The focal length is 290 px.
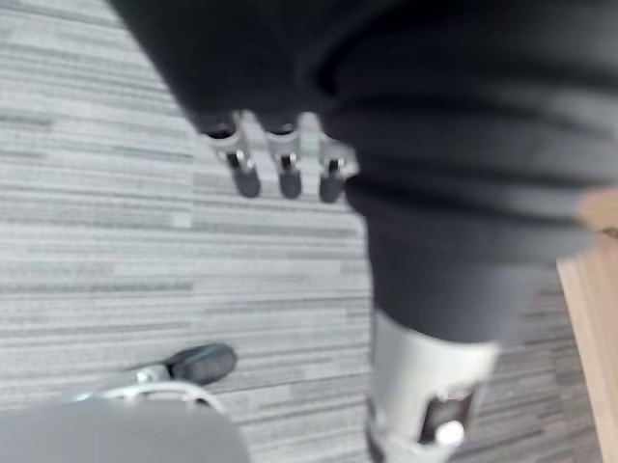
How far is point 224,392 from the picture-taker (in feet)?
1.843

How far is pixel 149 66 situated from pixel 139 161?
232 mm

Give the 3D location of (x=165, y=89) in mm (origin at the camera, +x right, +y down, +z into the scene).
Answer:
(-335, -331, 655)

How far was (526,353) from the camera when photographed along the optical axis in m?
0.842

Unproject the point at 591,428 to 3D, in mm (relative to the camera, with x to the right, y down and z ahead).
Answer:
(817, 569, 846)

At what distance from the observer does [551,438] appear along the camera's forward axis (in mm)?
803

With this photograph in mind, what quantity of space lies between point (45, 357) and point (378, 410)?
631 mm

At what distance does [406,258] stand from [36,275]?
67.2 centimetres

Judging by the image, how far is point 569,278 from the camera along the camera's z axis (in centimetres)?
90.1

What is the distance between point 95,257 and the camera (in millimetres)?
539

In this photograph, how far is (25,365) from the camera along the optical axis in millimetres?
478

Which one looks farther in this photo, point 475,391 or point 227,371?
point 227,371

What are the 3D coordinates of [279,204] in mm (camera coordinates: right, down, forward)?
(-86, -80, 686)

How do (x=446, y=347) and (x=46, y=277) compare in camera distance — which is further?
(x=46, y=277)

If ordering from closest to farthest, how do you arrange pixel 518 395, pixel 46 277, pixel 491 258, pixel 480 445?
1. pixel 491 258
2. pixel 46 277
3. pixel 480 445
4. pixel 518 395

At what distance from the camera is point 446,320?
67mm

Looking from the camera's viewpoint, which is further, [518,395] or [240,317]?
[518,395]

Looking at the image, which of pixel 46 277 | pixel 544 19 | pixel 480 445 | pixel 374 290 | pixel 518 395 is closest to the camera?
pixel 544 19

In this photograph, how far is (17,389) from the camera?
46.6cm

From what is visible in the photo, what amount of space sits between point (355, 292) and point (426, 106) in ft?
2.218

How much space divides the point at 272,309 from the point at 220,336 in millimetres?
115

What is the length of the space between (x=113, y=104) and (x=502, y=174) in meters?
0.766

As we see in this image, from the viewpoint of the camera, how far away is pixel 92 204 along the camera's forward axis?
0.554 metres
